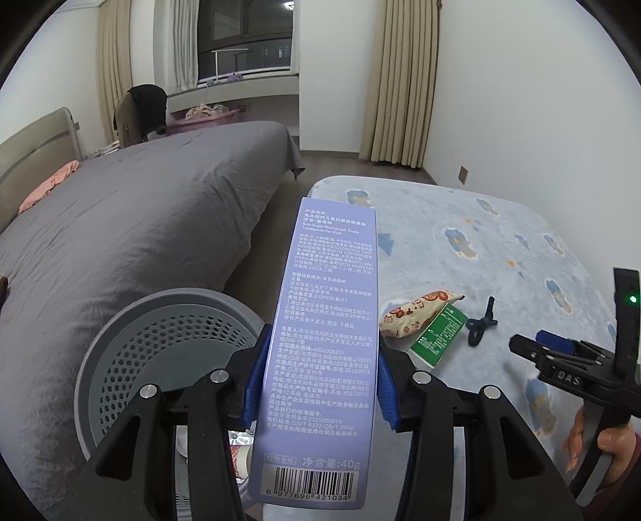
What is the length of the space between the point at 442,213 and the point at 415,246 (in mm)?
156

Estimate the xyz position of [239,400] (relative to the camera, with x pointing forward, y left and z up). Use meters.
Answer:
(0.068, 0.026, -0.043)

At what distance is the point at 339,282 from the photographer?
11.0cm

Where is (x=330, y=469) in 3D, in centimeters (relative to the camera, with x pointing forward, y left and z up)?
(6.5, -0.3, -7.0)

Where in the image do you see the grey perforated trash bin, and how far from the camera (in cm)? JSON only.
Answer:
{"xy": [132, 361], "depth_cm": 24.8}

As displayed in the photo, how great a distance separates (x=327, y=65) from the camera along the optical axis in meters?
1.43

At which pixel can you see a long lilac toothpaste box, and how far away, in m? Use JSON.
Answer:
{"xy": [327, 320], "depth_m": 0.100}

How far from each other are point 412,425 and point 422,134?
2071 millimetres

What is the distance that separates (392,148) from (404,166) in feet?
0.80

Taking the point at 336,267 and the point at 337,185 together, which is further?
the point at 337,185

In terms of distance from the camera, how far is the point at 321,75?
4.921ft

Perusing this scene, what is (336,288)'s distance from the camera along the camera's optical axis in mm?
109

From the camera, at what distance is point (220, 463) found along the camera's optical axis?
41 mm

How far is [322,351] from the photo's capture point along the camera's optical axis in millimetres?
93

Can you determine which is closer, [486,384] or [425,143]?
[486,384]

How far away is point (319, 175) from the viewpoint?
1698 millimetres

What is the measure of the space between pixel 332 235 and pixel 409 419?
9.2 centimetres

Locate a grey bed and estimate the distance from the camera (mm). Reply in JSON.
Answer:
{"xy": [119, 224], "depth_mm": 371}

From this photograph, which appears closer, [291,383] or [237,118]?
[291,383]

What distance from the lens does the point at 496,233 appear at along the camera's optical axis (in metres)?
0.42
